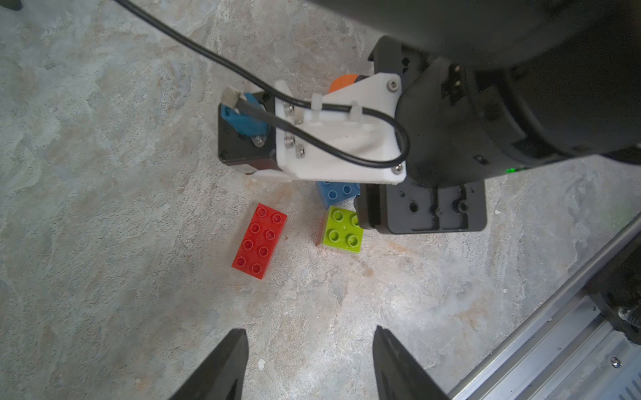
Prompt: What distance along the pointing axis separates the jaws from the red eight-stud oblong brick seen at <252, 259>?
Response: Ignoring sideways offset, the red eight-stud oblong brick seen at <252, 259> is ahead of the fingertips along the gripper's axis by 4.2 inches.

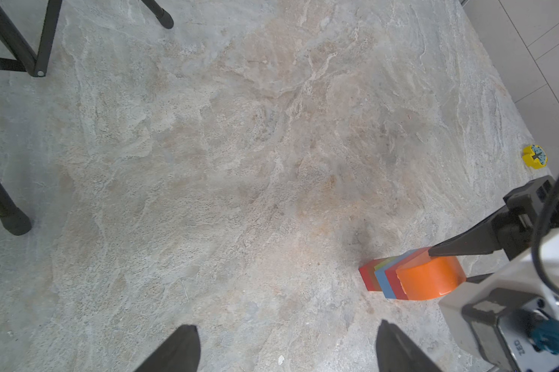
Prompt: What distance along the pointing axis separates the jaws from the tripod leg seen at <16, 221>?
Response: Ignoring sideways offset, the tripod leg seen at <16, 221> is ahead of the fingertips along the gripper's axis by 5.5 inches.

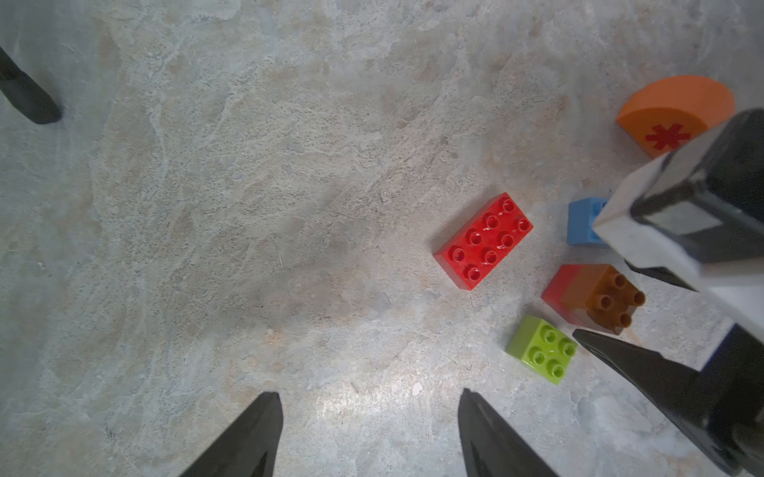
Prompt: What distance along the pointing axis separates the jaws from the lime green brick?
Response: Ignoring sideways offset, the lime green brick is ahead of the fingertips along the gripper's axis by 2.9 inches.

